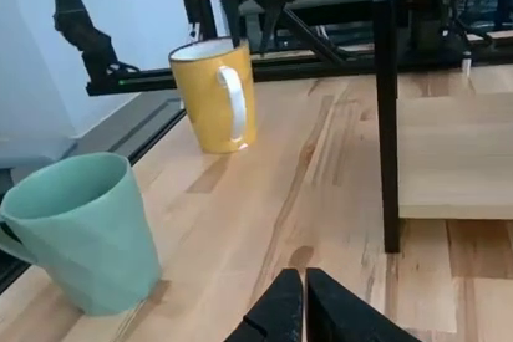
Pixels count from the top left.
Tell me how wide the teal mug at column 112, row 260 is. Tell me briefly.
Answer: Best guess: 0.120 meters.
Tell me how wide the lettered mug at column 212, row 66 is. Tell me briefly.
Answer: Best guess: 0.081 meters.
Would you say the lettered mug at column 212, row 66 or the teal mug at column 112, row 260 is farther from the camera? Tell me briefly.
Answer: It's the lettered mug.
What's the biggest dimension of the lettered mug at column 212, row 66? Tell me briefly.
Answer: I'd guess 0.135 meters.
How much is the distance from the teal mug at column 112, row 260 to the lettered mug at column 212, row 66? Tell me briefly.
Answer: approx 0.244 meters
